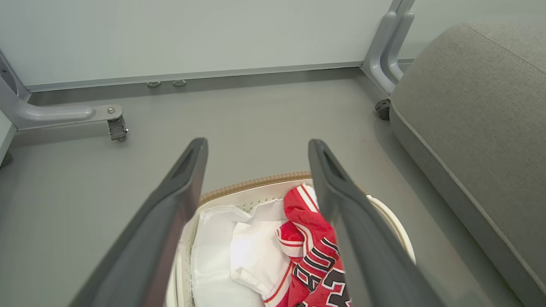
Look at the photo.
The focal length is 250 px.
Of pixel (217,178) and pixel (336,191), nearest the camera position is pixel (336,191).
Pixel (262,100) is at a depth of 733 mm.
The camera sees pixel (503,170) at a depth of 420 mm.
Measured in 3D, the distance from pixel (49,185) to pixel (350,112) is 766 mm.
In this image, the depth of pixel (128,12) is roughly 480 mm.
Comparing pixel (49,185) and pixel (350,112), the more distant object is pixel (350,112).
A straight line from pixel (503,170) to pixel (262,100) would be 535 mm long.
